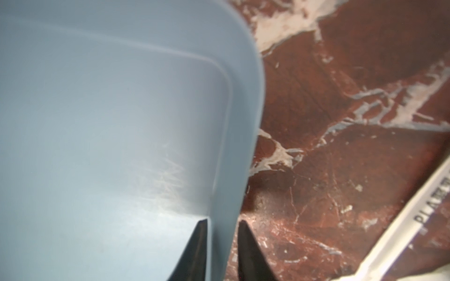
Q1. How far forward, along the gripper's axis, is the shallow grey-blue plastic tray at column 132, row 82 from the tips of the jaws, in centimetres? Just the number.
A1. 2.7

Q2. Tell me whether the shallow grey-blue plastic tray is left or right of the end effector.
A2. left

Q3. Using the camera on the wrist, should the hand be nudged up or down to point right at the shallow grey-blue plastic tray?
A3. up

